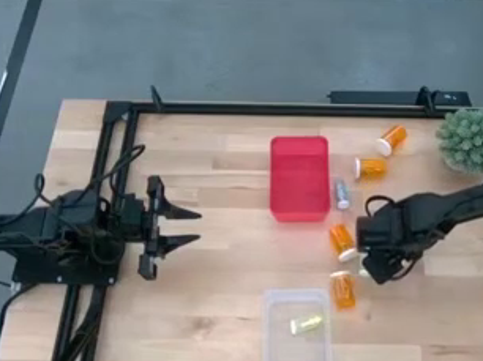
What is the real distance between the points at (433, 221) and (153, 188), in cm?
48.3
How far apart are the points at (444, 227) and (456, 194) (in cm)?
5.9
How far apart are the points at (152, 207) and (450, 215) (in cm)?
50.9
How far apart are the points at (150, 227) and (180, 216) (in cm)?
5.8
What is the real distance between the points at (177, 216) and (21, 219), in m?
0.266
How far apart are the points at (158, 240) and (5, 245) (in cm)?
30.5
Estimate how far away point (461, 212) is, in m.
0.760
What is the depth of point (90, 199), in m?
0.805
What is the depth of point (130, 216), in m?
0.817
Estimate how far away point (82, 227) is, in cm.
81.8
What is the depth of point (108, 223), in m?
0.867
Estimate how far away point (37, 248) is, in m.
0.932
